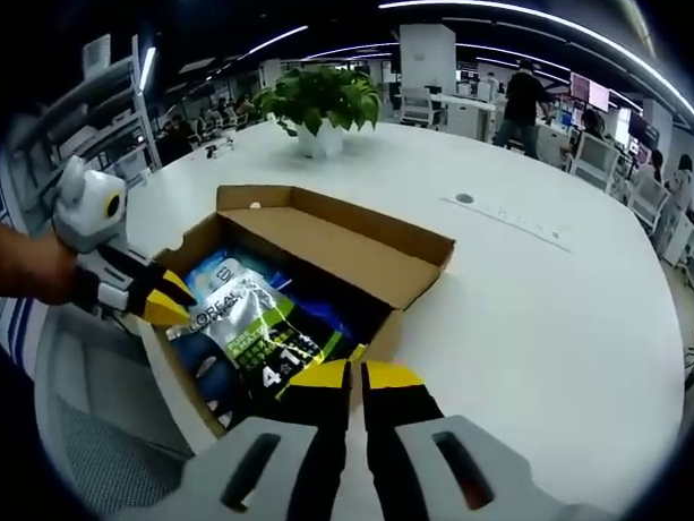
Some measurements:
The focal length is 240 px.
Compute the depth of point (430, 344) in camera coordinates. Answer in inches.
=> approx. 9.2 in
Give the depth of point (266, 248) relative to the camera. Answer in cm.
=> approx. 25.8 cm
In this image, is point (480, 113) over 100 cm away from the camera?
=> yes
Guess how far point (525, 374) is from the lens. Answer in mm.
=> approx. 184 mm
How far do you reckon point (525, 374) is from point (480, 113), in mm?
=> approx. 3186 mm
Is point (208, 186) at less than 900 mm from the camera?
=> yes
